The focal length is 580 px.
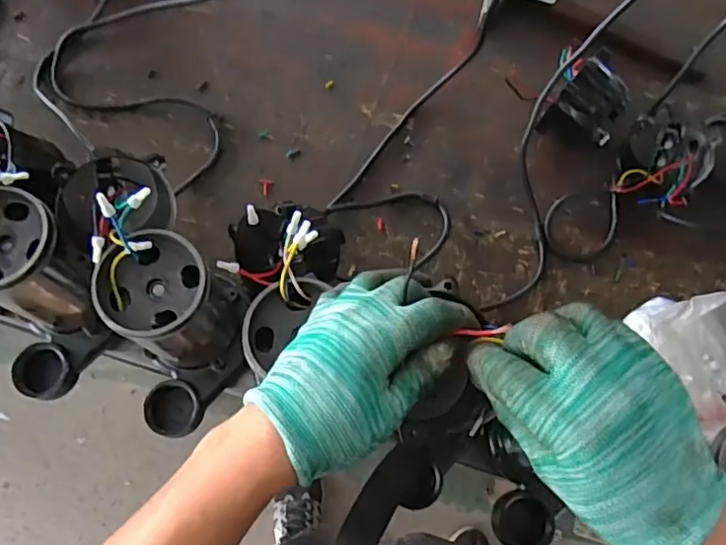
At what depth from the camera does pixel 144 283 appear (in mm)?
483

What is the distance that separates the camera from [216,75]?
0.739m

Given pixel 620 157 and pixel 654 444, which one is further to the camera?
pixel 620 157

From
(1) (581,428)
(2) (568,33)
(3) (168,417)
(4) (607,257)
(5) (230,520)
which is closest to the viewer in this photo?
(1) (581,428)

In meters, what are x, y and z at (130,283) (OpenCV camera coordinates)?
(-0.194, 0.009, 0.481)

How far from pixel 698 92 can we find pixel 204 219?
65.8 cm

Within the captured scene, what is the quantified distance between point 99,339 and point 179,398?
0.354ft

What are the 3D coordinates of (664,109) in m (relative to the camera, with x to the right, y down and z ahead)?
(0.347, -0.188, 0.663)

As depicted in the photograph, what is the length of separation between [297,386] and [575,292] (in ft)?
1.454

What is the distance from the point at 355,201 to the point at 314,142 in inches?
3.78

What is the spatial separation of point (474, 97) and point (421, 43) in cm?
10.8

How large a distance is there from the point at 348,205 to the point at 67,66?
40.6 cm

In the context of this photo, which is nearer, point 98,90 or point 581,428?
point 581,428

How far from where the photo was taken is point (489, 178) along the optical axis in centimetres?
71.2

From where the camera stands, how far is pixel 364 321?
34.1 centimetres

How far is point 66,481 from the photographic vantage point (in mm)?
1302

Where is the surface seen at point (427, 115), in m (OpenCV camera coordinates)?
(0.082, -0.200, 0.732)

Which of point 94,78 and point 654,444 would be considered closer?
point 654,444

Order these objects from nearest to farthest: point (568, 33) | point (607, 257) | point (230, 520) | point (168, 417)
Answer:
1. point (230, 520)
2. point (168, 417)
3. point (607, 257)
4. point (568, 33)

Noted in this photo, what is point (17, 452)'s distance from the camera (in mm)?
1299

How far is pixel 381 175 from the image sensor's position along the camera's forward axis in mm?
706

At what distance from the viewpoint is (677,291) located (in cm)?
66.7

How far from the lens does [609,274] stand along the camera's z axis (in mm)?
673
